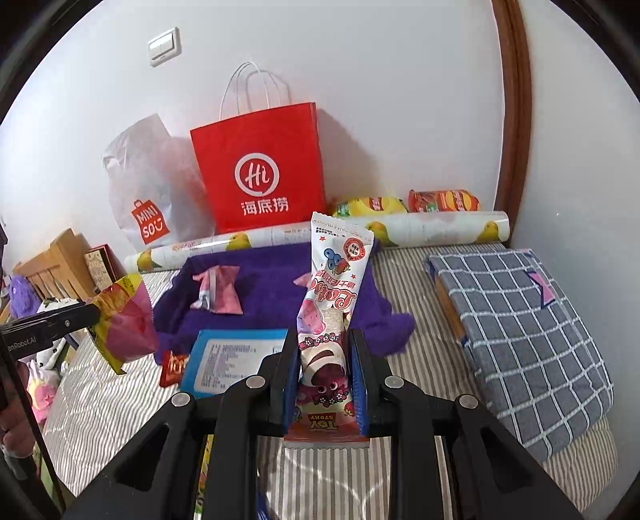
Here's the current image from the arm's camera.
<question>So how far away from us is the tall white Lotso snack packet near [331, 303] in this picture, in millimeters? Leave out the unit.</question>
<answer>116</answer>
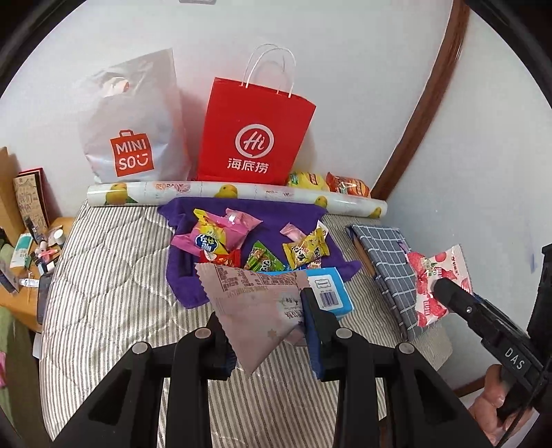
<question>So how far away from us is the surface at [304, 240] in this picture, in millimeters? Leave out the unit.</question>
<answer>385</answer>
